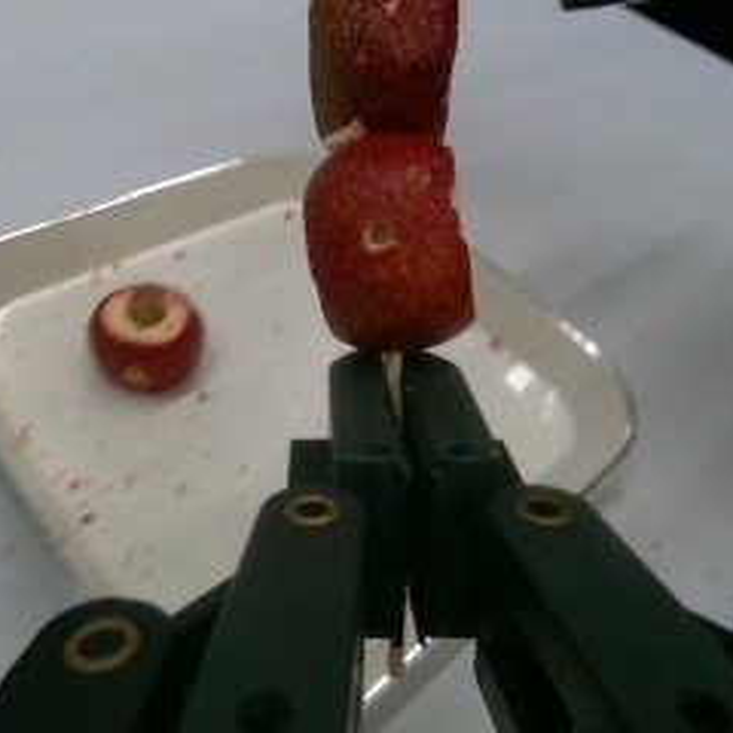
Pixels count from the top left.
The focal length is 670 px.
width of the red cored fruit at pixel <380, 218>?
From the image, the width of the red cored fruit at pixel <380, 218> is estimated at 0.020 m.
